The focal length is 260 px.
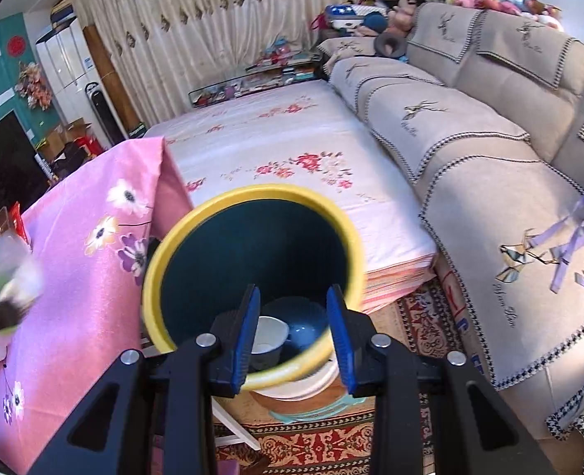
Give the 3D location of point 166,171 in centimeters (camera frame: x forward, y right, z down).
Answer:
(47.2, -26.3, -13.6)

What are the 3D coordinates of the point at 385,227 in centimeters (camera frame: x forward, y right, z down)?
(82.6, 31.8, -3.3)

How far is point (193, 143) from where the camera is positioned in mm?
1588

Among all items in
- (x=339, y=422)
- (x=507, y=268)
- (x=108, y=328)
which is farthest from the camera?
(x=339, y=422)

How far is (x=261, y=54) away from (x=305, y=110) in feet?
4.197

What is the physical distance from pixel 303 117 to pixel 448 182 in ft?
3.737

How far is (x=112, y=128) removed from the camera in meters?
1.876

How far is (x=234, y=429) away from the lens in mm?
538

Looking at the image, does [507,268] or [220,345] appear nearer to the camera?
[220,345]

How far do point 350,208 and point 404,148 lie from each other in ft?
1.009

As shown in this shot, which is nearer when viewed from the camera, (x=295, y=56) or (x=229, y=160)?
(x=229, y=160)

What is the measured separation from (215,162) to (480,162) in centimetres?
125.3

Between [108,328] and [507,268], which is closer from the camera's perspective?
[108,328]

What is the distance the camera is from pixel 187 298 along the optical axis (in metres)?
0.301

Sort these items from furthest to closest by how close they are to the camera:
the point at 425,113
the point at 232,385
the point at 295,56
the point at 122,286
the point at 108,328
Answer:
the point at 295,56 > the point at 425,113 > the point at 122,286 > the point at 108,328 > the point at 232,385

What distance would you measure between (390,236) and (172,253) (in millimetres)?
695

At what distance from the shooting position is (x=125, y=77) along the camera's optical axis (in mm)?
1956

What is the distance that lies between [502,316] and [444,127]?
614 millimetres

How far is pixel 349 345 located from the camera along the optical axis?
7.8 centimetres

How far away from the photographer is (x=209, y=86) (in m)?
2.174

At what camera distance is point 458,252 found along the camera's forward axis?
58.4cm

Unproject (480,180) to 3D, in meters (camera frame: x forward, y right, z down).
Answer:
(0.536, 0.509, -0.149)

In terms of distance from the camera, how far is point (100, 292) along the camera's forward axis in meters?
0.201
